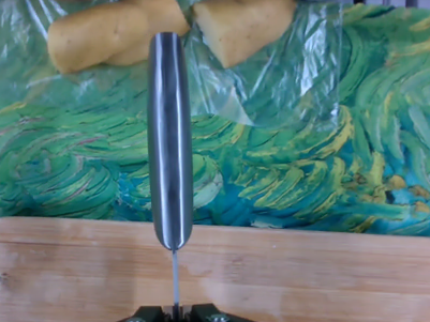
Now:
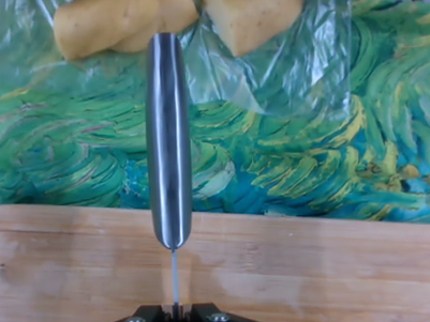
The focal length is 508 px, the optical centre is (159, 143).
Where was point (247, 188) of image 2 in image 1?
[234, 200]
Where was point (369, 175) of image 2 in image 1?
[354, 187]
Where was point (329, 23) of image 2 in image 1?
[320, 32]
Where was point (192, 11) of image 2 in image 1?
[182, 23]
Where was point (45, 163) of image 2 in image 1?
[42, 175]
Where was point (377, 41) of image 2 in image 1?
[369, 50]
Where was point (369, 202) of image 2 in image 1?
[353, 213]
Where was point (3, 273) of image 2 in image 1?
[5, 282]
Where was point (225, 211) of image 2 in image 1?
[213, 222]
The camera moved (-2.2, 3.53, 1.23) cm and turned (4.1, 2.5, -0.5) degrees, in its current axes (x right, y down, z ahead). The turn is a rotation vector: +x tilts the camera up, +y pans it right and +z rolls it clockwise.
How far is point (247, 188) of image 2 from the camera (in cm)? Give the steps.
In image 1: (234, 200)
Lens distortion: small
Without the rotation = (234, 200) rotated by (-4.1, -2.5, 0.5) degrees = (211, 237)
Shift in y = 237 - 188 = 49 px
Pixels from centre = 237 - 143 = 94 px
Depth = (focal length * move down - pixels from centre * move ahead) / shift = (508 * 3.53 - 94 * 1.23) / 49 = (1793.24 - 115.62) / 49 = 1677.62 / 49 = 34.2 cm
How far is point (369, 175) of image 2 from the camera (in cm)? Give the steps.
In image 1: (354, 187)
Lens distortion: too large to triangulate
Depth by eye: about 34.6 cm
